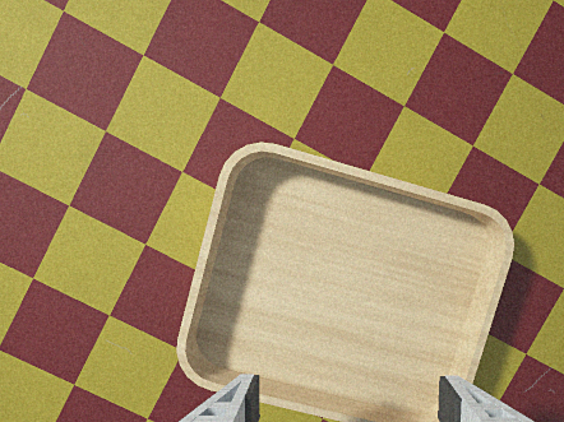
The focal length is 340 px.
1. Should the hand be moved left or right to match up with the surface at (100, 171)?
Left
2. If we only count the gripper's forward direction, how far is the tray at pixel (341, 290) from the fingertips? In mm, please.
54 mm
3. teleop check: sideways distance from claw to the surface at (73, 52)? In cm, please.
Left by 12.3 cm
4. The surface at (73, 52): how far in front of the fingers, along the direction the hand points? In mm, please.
54 mm
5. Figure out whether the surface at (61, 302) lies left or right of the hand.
Left
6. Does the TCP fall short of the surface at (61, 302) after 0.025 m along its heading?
Yes
